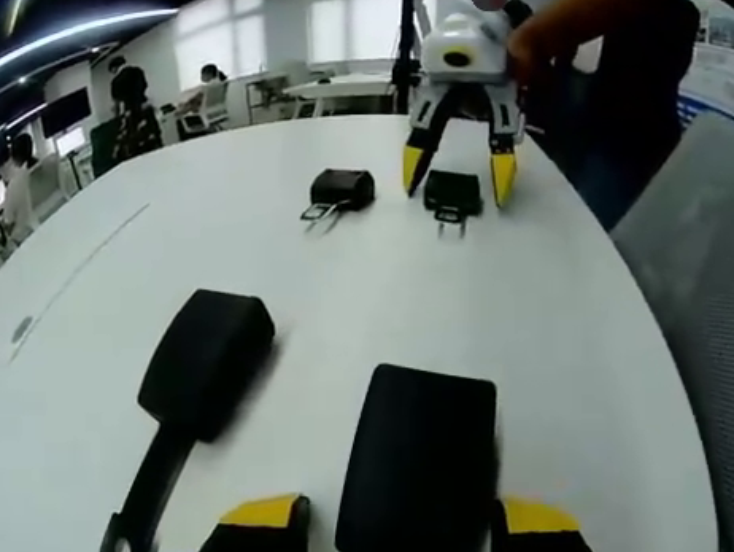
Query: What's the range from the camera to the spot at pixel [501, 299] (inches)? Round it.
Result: 8
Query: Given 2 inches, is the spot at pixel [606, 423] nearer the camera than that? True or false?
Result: False
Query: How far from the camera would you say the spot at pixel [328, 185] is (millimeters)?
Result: 295
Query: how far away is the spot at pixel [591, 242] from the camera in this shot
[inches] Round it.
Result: 10
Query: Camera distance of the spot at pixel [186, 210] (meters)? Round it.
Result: 0.36
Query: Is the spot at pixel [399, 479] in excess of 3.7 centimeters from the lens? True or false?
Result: True
